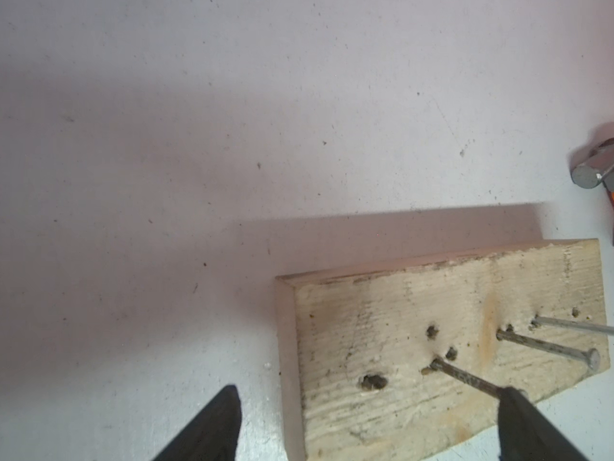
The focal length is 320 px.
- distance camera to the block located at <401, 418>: 0.133 meters
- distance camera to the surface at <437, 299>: 0.141 meters
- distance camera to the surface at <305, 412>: 0.123 meters
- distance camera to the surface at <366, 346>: 0.130 meters
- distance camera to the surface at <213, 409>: 0.088 meters
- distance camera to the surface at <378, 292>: 0.132 meters
